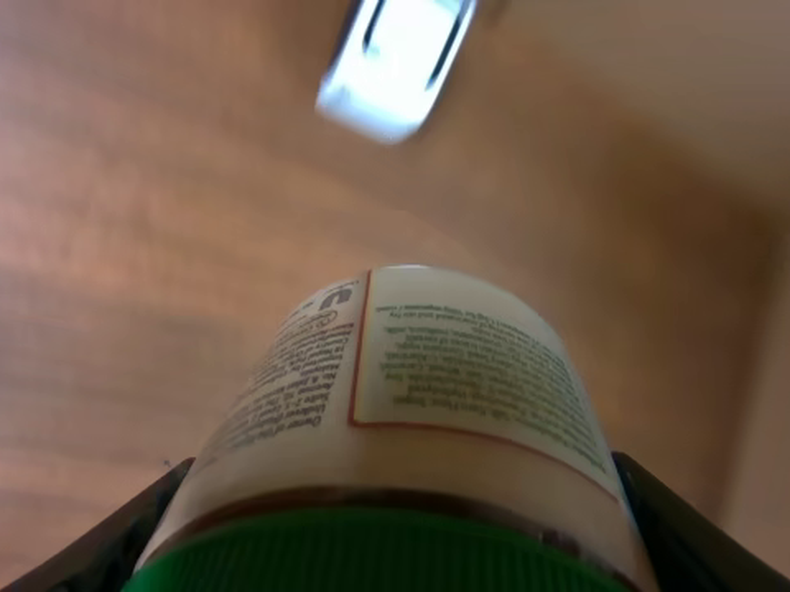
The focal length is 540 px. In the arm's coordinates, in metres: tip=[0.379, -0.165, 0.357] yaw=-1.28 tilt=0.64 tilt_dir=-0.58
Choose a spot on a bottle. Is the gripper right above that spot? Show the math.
Bottle: at (423, 395)
Spot straight below the gripper: (169, 312)
Offset right in the image ≈ -0.009 m (measured parallel to the ground, though from here the point appears right of the landing spot)
Offset up in the image ≈ 0.023 m (measured parallel to the ground, though from here the point appears below the landing spot)
Image right, in the arm's axes = (cos(yaw), sin(yaw)) = (cos(-1.28), sin(-1.28)) = (0.287, -0.958)
Image up, in the arm's axes = (-sin(yaw), cos(yaw)) = (0.958, 0.287)
Move = offset right × image right + offset up × image up = -0.009 × (0.287, -0.958) + 0.023 × (0.958, 0.287) = (0.019, 0.015) m
Goal = tip + move = (0.379, -0.165) + (0.019, 0.015) = (0.398, -0.150) m
Length of the move = √(0.019² + 0.015²) = 0.024 m
Lined up (within 0.02 m)? 0.024 ≥ 0.02, so no
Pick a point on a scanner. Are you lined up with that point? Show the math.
Scanner: at (394, 66)
Spot straight below the gripper: (169, 312)
Offset right in the image ≈ 0.164 m
Offset up in the image ≈ 0.202 m
Image right, in the arm's axes = (cos(yaw), sin(yaw)) = (cos(-1.28), sin(-1.28)) = (0.287, -0.958)
Image up, in the arm's axes = (-sin(yaw), cos(yaw)) = (0.958, 0.287)
Move = offset right × image right + offset up × image up = 0.164 × (0.287, -0.958) + 0.202 × (0.958, 0.287) = (0.241, -0.099) m
Goal = tip + move = (0.379, -0.165) + (0.241, -0.099) = (0.620, -0.264) m
Length of the move = √(0.241² + (-0.099)²) = 0.261 m
Lined up (within 0.02 m)? 0.261 ≥ 0.02, so no
